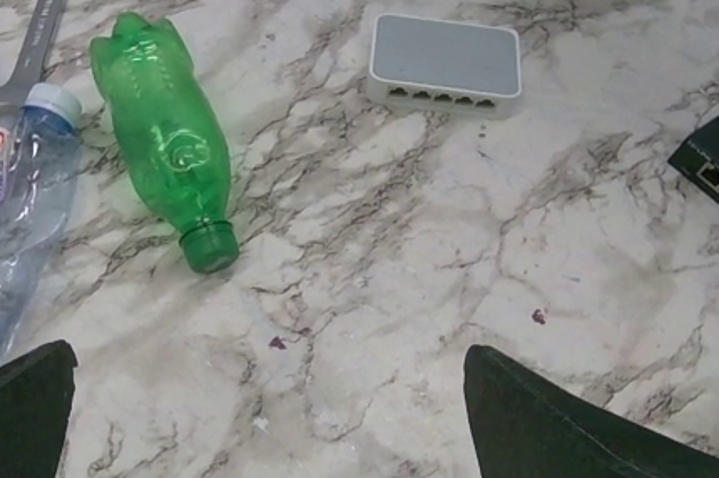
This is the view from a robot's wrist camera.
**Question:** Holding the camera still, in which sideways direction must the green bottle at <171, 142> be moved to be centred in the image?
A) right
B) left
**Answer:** A)

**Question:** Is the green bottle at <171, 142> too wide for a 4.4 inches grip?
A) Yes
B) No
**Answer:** B)

